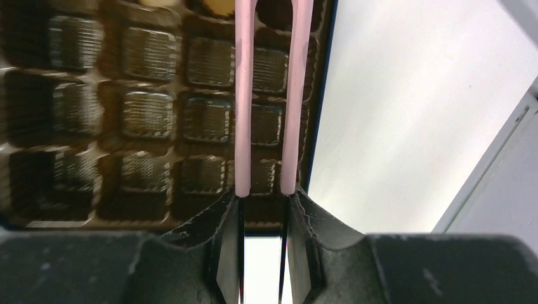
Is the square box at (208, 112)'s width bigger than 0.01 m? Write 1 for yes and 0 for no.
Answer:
1
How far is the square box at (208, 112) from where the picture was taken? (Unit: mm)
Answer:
176 mm
